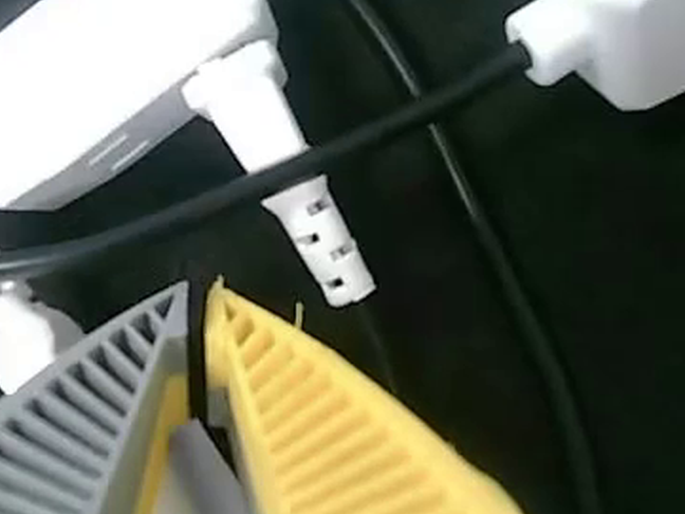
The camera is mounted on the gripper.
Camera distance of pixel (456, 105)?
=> 4.6 inches.
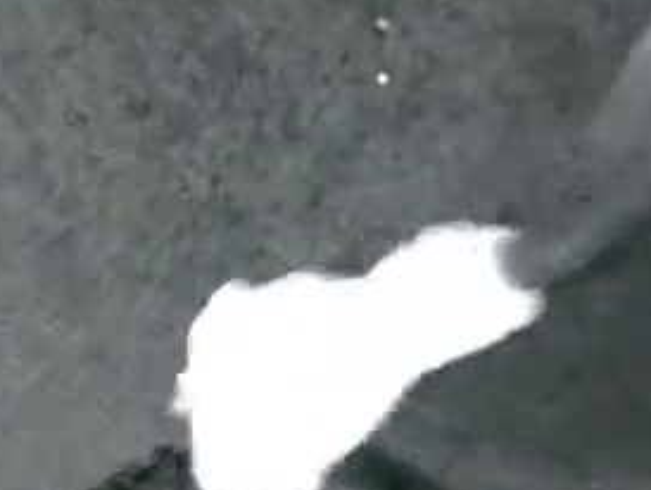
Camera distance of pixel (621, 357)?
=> 4.6 inches.
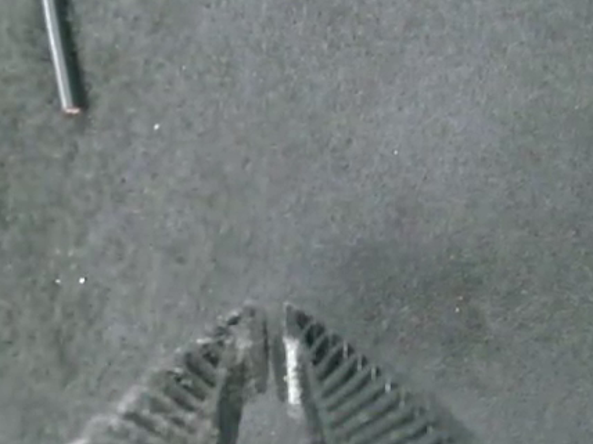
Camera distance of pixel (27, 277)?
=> 5.9 inches.
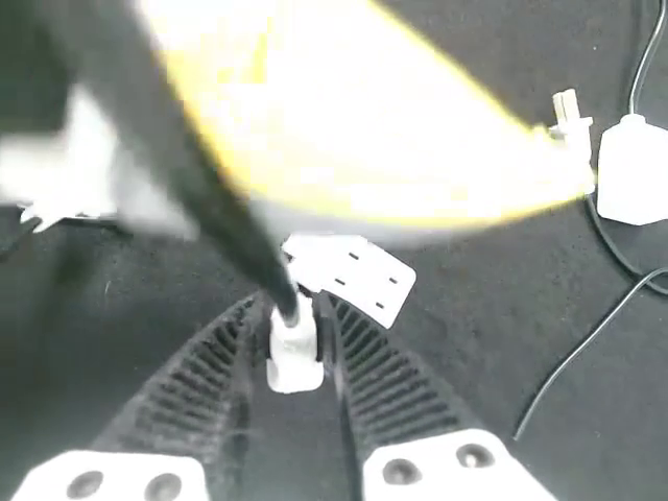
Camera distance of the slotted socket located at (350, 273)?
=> 8.4 inches.
